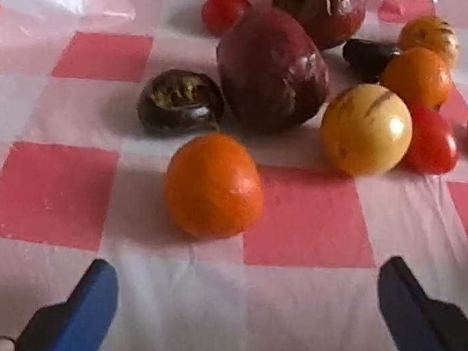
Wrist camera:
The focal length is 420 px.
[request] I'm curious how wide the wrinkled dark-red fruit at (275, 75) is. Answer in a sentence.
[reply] In reality, the wrinkled dark-red fruit at (275, 75) is 2.0 inches wide.
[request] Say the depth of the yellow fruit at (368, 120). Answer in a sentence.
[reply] The yellow fruit at (368, 120) is at a depth of 6.8 inches.
